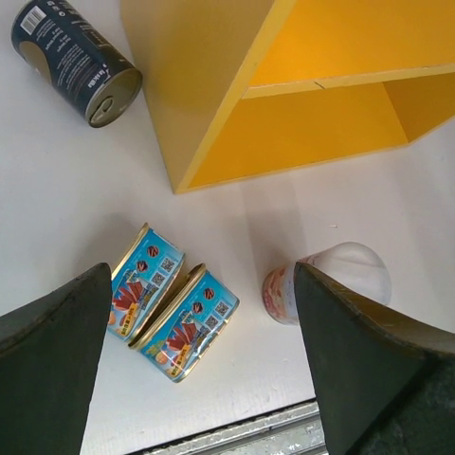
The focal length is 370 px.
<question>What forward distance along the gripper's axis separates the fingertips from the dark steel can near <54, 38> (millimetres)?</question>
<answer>270</answer>
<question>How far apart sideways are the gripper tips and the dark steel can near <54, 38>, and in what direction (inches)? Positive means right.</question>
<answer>-5.4</answer>
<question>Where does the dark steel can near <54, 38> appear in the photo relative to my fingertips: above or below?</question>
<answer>above</answer>
